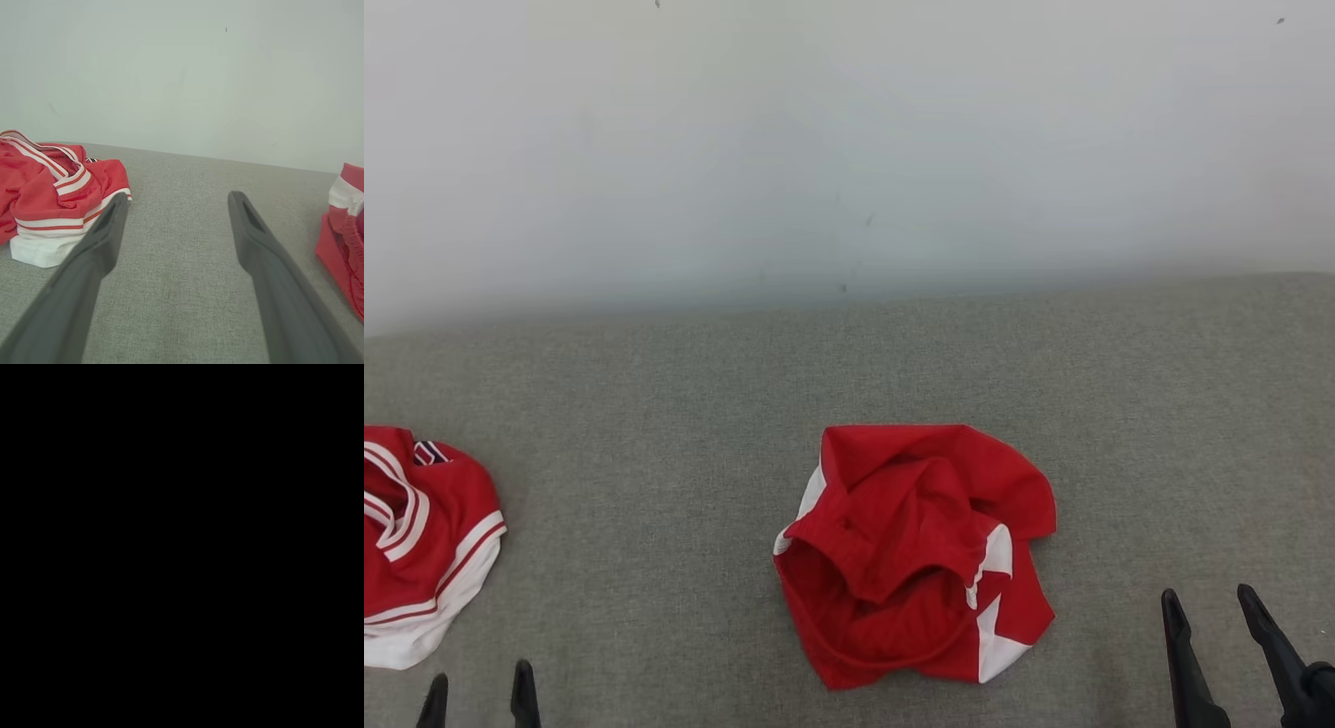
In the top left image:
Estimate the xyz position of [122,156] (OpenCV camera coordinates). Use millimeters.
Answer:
(-108, -47, 450)

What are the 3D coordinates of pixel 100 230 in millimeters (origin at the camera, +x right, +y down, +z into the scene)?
(-29, 17, 86)

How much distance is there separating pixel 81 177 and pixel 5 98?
0.53m

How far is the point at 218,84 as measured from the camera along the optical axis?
611 mm

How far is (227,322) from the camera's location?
19.9cm

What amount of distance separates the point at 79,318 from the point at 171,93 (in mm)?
614

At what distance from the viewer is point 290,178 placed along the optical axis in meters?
0.45

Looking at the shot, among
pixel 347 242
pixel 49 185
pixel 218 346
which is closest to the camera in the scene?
pixel 218 346

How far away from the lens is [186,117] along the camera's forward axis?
645 mm

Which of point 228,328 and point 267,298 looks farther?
point 228,328

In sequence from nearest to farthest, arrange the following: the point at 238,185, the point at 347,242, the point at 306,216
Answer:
the point at 347,242, the point at 306,216, the point at 238,185

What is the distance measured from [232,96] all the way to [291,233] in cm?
42.7

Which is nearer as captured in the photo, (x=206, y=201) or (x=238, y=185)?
(x=206, y=201)

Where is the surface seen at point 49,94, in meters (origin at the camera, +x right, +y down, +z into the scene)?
(-0.341, -0.225, 0.619)

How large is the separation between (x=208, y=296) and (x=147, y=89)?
534 mm

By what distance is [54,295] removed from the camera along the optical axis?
0.198 ft

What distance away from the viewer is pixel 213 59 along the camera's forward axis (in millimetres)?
587

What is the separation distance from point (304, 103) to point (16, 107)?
0.75 metres

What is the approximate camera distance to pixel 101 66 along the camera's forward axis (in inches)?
23.38

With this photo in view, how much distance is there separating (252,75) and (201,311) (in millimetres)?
563

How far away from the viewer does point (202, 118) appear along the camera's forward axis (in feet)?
2.12

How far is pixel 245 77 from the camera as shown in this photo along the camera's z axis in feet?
1.98

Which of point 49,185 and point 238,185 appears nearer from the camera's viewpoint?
point 49,185
